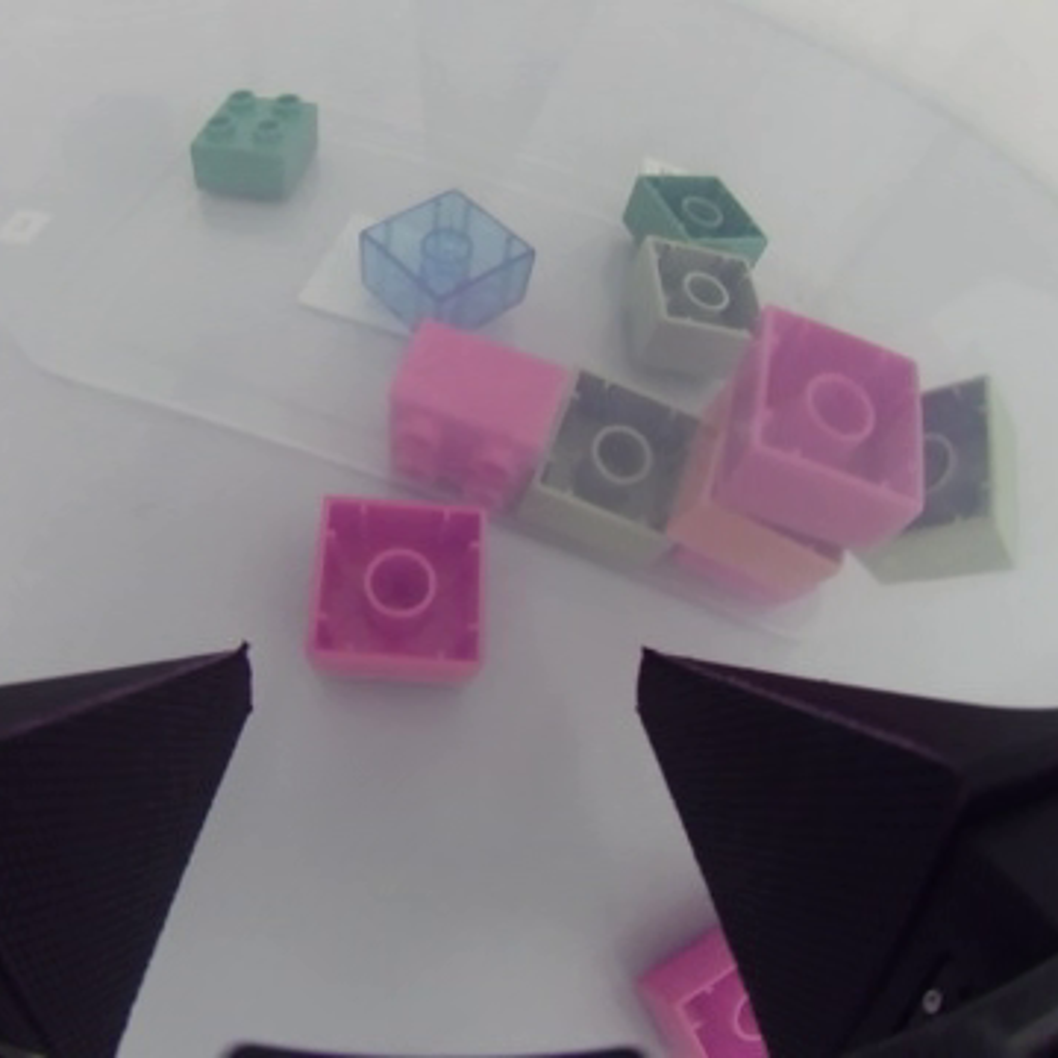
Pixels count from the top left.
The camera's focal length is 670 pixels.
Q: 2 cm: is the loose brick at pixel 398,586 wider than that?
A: yes
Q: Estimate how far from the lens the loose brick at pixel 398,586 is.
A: Maybe 128 mm.
